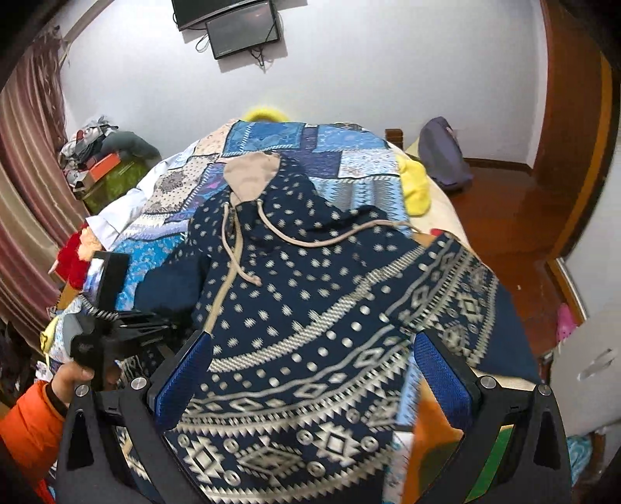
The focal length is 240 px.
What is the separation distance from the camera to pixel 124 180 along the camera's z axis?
1226mm

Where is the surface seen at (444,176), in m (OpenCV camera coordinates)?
(0.781, -0.507, 1.194)

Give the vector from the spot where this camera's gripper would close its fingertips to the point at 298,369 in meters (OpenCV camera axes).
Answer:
(-0.016, 0.068, 0.086)

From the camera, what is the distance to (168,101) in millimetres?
1123

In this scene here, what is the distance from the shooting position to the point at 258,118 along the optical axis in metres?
1.29

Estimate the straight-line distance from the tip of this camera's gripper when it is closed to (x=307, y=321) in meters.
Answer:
0.12

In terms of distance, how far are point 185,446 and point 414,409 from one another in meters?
0.20

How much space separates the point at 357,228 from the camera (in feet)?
0.99

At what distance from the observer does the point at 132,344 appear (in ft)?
0.57

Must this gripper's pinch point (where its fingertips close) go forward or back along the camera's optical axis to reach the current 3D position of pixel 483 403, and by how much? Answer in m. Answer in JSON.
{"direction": "back", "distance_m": 0.076}

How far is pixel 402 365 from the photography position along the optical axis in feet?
0.61

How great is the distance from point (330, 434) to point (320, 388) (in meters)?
0.05

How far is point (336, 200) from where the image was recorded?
0.40 meters

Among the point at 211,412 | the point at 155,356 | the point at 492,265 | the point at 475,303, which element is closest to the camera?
the point at 211,412

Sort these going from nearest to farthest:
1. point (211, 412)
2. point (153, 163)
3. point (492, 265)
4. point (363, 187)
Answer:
point (211, 412) → point (363, 187) → point (492, 265) → point (153, 163)

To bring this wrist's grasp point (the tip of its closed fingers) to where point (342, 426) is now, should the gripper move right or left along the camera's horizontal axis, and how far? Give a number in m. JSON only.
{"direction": "right", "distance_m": 0.023}

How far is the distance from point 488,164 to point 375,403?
200.1 cm

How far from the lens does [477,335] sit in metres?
0.19

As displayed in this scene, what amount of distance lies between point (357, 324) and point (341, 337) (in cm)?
2.1

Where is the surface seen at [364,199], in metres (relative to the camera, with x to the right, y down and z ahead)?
(0.089, -0.109, 0.397)

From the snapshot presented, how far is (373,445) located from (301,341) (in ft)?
0.42

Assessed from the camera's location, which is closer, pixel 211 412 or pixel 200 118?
pixel 211 412

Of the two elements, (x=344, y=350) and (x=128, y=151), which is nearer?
(x=344, y=350)

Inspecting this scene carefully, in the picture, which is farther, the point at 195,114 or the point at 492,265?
the point at 195,114

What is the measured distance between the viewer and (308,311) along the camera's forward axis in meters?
0.26

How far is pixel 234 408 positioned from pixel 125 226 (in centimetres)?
71.2

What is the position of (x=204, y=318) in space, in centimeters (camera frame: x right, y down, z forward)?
(-14.5, 7.6, 28.9)
